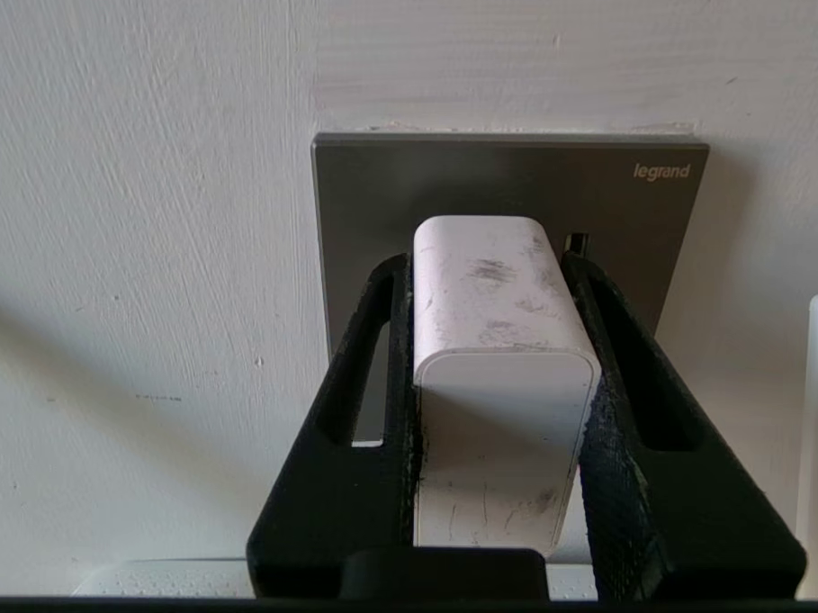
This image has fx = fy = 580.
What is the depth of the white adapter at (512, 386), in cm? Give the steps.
Real span: about 2.8 cm
Opposite edges: (417, 386), (596, 386)
Apparent span = 596 - 417 = 179 px
Distance = focal length * real span / apparent span = 580 * 2.8 / 179 = 9.1 cm
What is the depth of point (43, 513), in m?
0.19
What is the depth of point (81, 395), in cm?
16.4
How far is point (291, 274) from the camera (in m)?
0.15
